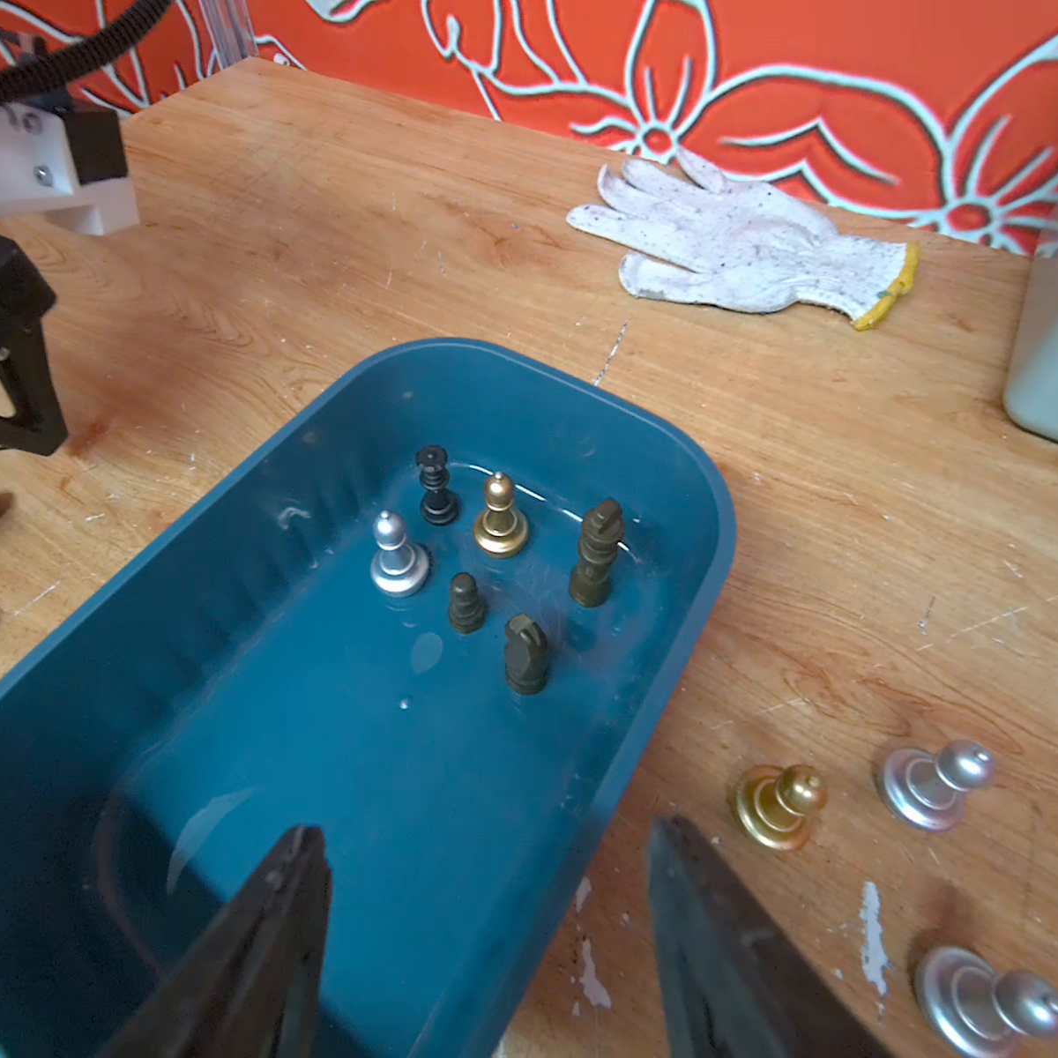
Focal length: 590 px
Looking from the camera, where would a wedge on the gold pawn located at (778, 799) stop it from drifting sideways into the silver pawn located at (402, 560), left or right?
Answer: left
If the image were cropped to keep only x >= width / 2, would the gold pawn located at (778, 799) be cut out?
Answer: no
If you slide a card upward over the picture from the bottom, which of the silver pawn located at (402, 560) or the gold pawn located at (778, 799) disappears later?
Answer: the silver pawn
